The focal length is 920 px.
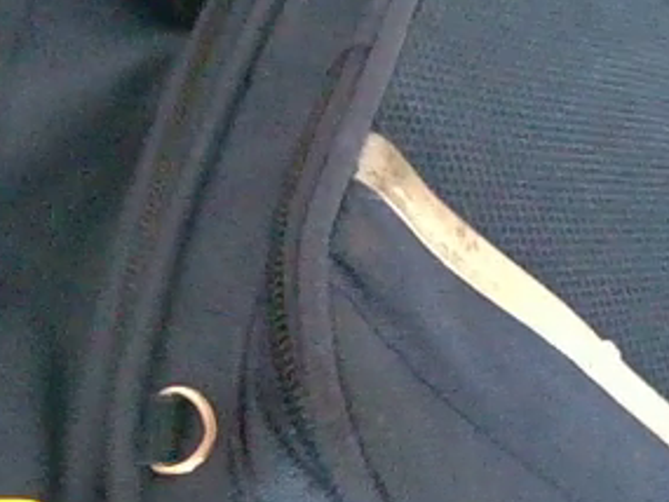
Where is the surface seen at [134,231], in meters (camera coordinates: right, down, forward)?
(-0.037, -0.004, 0.172)

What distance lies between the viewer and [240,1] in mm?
190

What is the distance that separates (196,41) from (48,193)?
4.4cm

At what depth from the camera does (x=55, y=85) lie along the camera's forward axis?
0.20m

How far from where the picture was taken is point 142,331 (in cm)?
16.1

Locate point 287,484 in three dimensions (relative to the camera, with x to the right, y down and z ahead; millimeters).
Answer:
(-8, 40, 159)

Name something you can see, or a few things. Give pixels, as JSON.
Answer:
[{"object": "student bag", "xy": [604, 181]}]

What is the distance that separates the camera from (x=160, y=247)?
0.544 ft

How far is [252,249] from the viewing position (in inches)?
6.70

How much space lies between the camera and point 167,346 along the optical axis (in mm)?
163

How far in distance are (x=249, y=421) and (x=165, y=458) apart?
0.02 metres

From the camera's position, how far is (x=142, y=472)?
156 mm

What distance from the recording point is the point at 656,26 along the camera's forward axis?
224 millimetres
